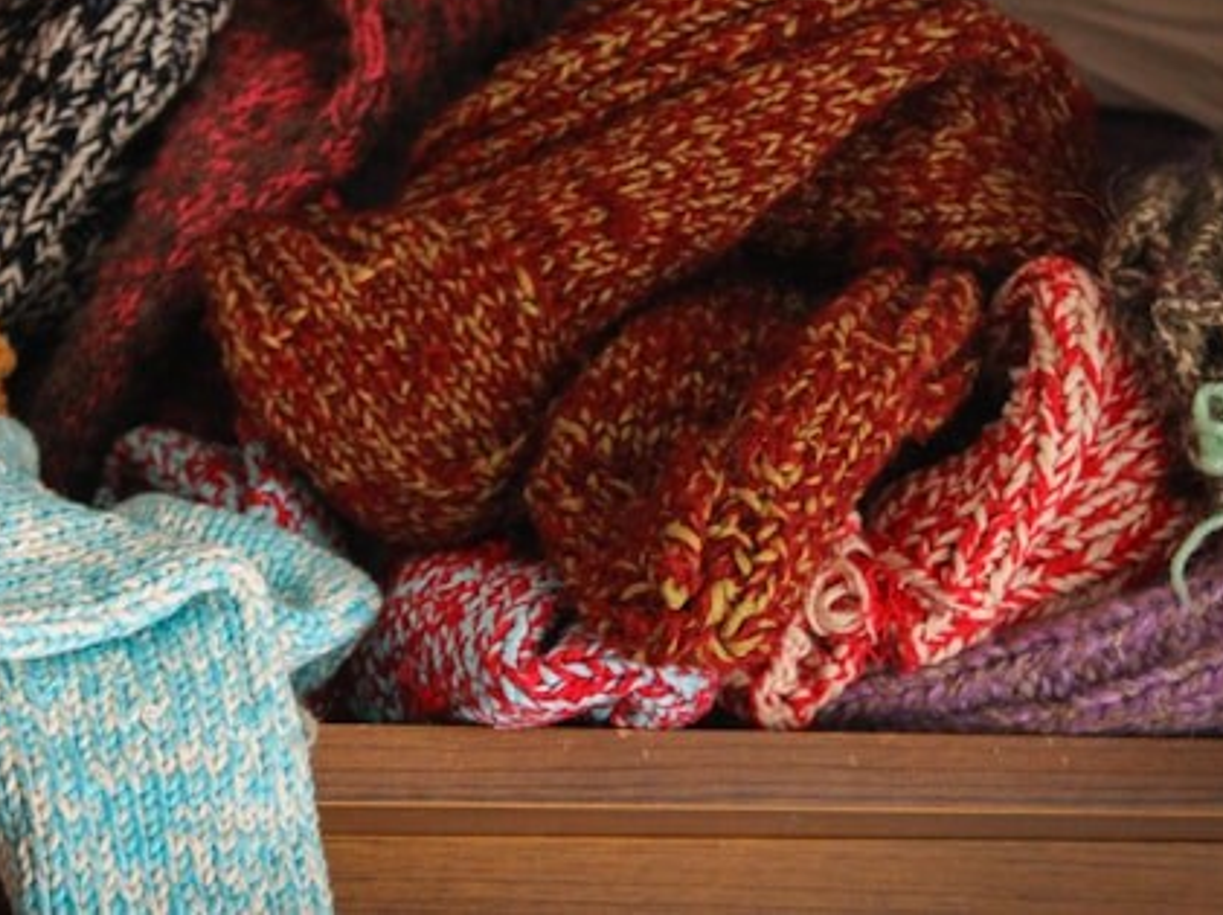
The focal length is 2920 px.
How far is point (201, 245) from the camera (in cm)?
81.0
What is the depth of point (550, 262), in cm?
77.1
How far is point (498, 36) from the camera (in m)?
0.863
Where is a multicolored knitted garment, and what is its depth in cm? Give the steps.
Pixel: (634, 213)
Edges: (242, 387), (1035, 39)
Span in the image = √((1035 − 242)² + (387 − 39)²) = 866 px
Real span ≈ 23.2 cm
Depth = focal length × real span ÷ span in the image = 2920 × 23.2 ÷ 866 = 78.2 cm
